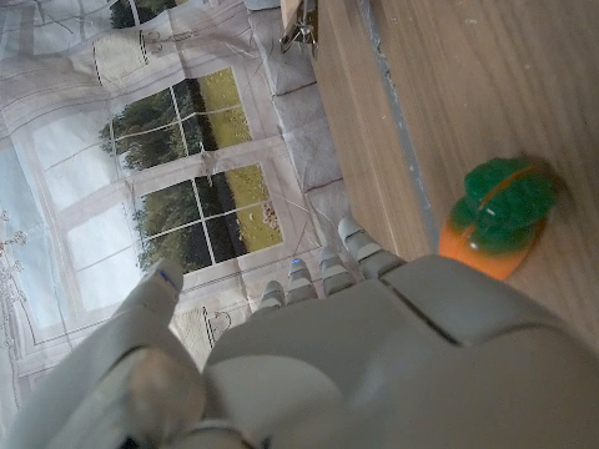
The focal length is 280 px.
Taking depth into account, the surface at <119, 26> and the surface at <469, 90> are 28.2 inches apart.
The surface at <130, 241> appears at a camera distance of 17.9 inches.
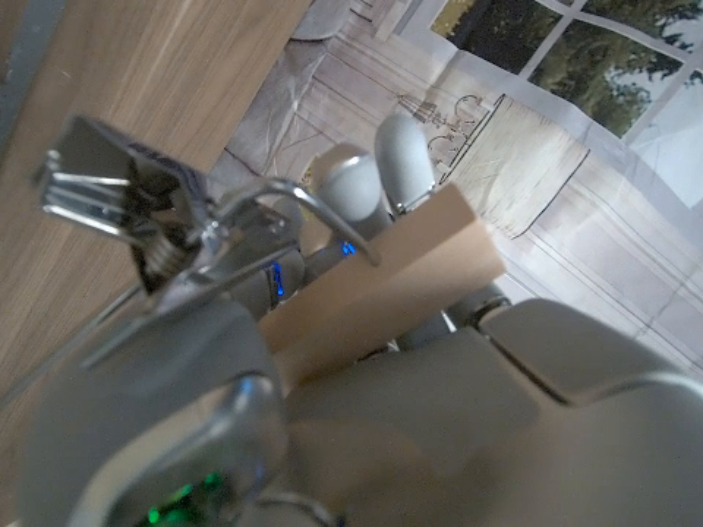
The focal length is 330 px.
Taking depth into account, the surface at <426, 28> and the surface at <497, 148> are 6.5 inches apart.
The surface at <306, 117> appears at a camera distance of 17.8 inches.
